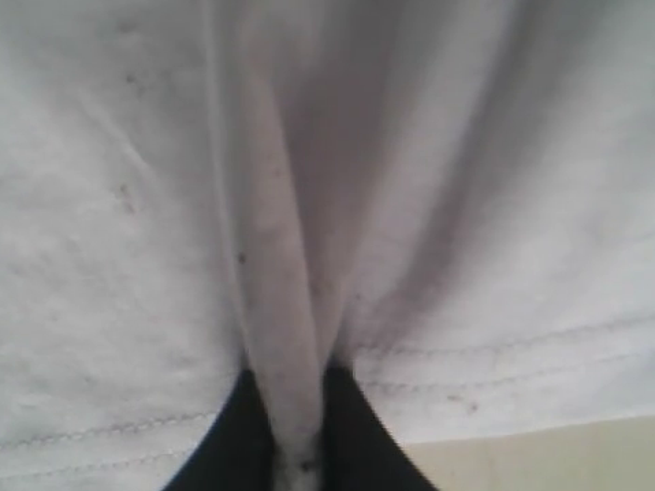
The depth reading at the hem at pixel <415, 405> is 12.4 centimetres.
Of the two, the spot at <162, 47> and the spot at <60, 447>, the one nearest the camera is the spot at <162, 47>.
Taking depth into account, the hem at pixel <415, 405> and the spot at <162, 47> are 7.6 centimetres apart.
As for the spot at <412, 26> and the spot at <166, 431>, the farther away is the spot at <166, 431>.
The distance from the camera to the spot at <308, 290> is 11.4 centimetres.
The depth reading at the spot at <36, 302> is 11.6 centimetres.
